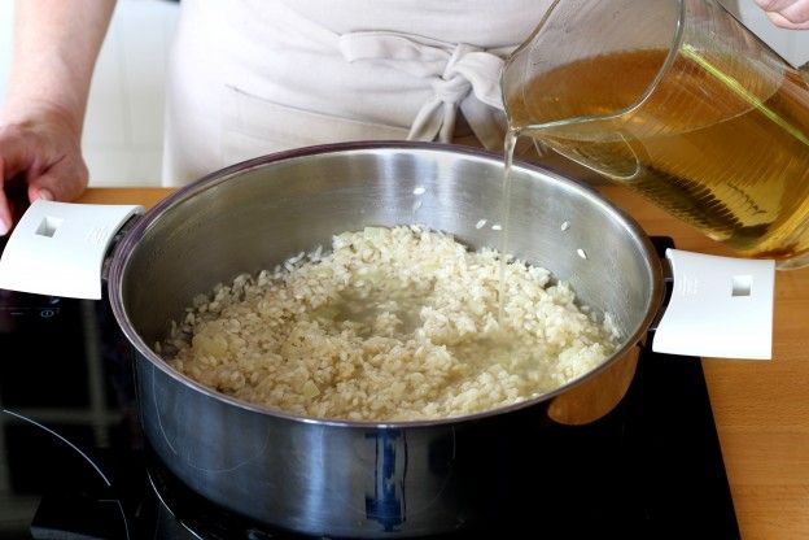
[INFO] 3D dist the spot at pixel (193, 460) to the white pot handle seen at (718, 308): 0.254 m
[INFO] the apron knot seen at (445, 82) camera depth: 0.977 m
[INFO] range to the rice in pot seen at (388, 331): 0.896 m
